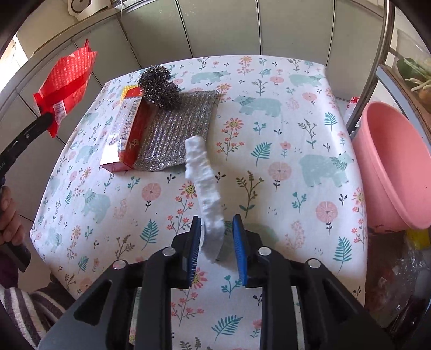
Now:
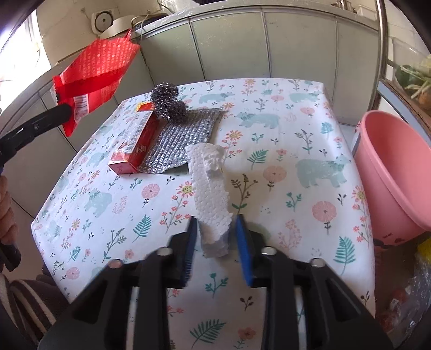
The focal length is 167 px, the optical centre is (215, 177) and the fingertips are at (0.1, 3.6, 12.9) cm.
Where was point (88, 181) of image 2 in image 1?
[80, 180]
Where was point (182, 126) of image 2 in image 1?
[176, 114]
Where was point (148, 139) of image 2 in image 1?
[139, 131]
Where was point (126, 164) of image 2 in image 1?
[120, 163]
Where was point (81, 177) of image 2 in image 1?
[72, 176]
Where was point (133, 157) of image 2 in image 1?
[127, 154]
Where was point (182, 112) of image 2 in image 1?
[175, 98]
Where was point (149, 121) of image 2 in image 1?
[139, 110]
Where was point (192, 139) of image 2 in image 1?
[189, 129]
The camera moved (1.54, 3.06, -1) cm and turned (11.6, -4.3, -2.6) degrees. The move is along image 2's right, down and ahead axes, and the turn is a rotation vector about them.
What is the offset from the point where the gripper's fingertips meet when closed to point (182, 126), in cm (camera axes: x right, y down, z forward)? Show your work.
In image 1: (176, 114)
Lens distortion: too large to triangulate
Depth by eye ~ 22.7 cm
Right of the camera ~ -4.8 cm
Down from the camera ~ -7.2 cm
From the fingertips = (right, down, depth) - fingertips = (-4.8, -7.2, 22.7) - (0.1, 3.6, 12.9) = (-4.9, -10.8, 9.8) cm
Would the fingertips close on that exact spot? no
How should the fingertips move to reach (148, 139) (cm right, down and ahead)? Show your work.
In image 1: (139, 131)
Lens distortion: too large to triangulate
Depth by eye ~ 21.9 cm
Right of the camera ~ -9.7 cm
Down from the camera ~ -5.4 cm
From the fingertips = (right, down, depth) - fingertips = (-9.7, -5.4, 21.9) - (0.1, 3.6, 12.9) = (-9.8, -9.0, 9.0) cm
Would the fingertips close on that exact spot? no
